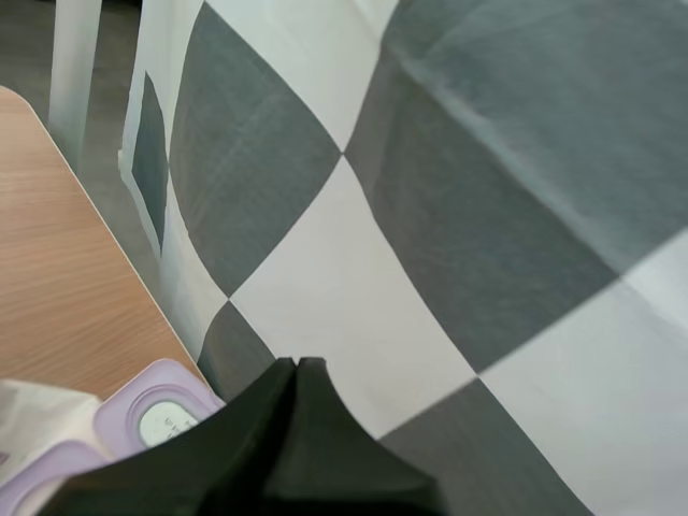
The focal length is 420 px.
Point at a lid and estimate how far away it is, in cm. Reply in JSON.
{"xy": [162, 414], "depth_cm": 26.7}
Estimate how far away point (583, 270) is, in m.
0.169
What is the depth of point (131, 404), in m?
0.257
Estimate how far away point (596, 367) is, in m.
0.172
